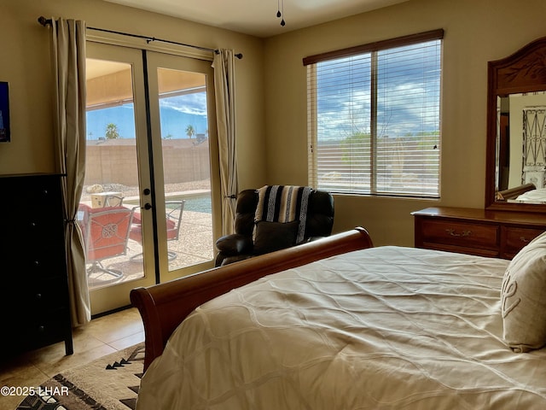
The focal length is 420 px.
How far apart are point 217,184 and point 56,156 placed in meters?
1.66

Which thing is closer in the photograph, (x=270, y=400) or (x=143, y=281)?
(x=270, y=400)

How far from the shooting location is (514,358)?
3.72 ft

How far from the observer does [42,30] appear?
123 inches

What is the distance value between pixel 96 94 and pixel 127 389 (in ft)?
7.64

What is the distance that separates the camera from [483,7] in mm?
3287

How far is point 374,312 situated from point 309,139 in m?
3.25

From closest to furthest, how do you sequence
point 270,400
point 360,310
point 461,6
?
1. point 270,400
2. point 360,310
3. point 461,6

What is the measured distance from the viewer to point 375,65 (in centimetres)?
393

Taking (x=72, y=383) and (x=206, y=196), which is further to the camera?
(x=206, y=196)

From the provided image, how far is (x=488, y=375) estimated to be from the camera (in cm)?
104

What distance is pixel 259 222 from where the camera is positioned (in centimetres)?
386

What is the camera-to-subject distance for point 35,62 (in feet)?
10.3

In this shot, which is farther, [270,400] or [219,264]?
[219,264]

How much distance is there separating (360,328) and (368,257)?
88 centimetres

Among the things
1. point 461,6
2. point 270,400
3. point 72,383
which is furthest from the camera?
point 461,6

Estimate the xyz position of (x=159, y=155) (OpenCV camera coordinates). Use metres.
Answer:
(-1.06, -0.47, 3.96)

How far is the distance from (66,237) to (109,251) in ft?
1.74

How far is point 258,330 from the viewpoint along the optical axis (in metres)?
1.37

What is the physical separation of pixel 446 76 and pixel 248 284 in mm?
2652

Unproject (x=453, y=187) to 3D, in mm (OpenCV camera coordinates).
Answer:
(1515, -147, 3555)

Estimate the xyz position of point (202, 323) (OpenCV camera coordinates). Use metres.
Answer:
(-0.25, 0.42, 1.51)

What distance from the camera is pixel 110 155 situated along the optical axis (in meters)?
3.64
